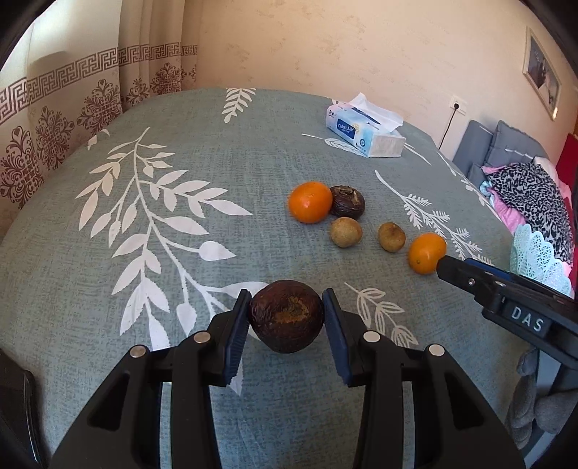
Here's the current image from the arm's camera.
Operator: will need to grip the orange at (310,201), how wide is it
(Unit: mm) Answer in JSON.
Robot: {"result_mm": 37}
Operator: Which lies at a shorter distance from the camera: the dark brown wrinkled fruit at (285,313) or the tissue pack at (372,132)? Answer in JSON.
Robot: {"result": "dark brown wrinkled fruit"}
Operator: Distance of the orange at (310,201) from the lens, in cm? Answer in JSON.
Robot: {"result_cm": 19}
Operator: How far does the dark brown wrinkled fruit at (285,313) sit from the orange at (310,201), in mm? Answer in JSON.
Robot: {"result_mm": 111}
